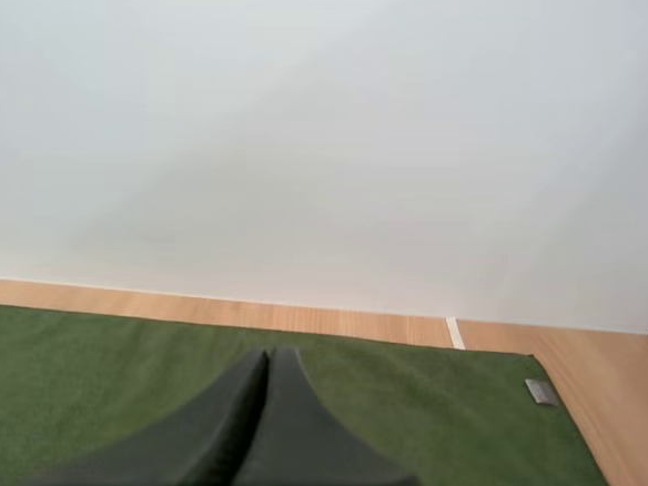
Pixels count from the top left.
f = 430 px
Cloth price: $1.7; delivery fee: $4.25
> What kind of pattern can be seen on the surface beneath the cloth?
Light wood grain
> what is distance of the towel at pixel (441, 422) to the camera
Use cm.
41.5 centimetres
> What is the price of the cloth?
The cloth costs $1.7.
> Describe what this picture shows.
A dark gripper reaches over a green cloth with a small grey tag near its corner, lying on a wooden surface in front of a plain white wall.
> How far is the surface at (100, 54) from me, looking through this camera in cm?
43.6 centimetres
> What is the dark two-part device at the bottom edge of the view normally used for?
It is a gripper, used for grasping and holding objects.
